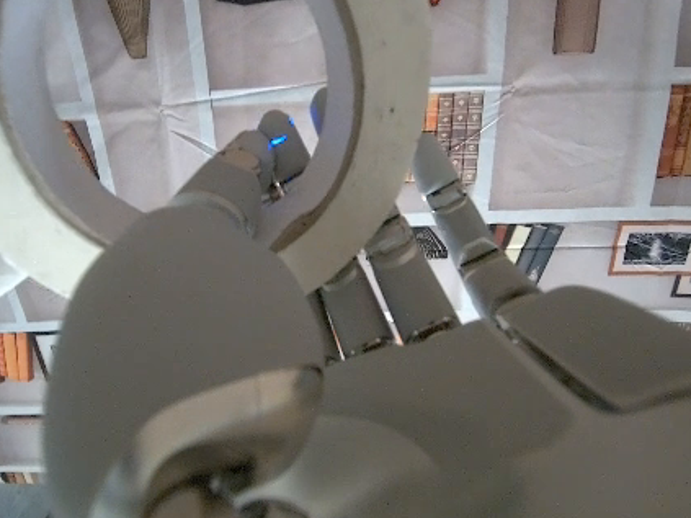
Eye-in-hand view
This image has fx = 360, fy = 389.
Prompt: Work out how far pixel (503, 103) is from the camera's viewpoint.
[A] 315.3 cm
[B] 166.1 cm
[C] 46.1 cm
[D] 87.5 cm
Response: C

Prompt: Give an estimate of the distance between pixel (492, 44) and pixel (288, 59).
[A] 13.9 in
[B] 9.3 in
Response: B

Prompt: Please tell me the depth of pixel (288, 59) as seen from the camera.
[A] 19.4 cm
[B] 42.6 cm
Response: B

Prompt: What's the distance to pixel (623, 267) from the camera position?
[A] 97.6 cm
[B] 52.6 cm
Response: B

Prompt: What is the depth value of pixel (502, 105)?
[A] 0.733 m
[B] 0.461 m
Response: B

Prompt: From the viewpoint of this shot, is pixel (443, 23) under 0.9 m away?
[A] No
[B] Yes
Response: B

